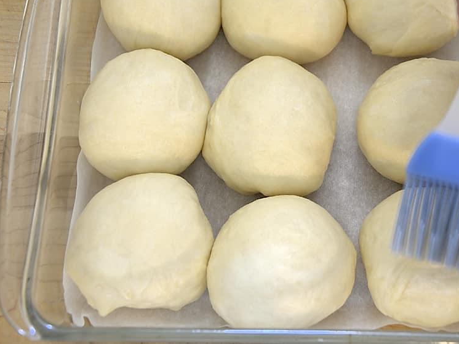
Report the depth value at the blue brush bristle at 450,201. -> The camera is 14.1 in from the blue brush bristle at 450,201.
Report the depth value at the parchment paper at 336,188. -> The camera is 17.6 in from the parchment paper at 336,188.
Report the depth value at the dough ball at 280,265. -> The camera is 15.4 in from the dough ball at 280,265.
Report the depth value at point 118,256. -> The camera is 15.6 in from point 118,256.
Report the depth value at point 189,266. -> The camera is 16.0 in from point 189,266.
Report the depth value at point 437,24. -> The camera is 17.9 in from point 437,24.
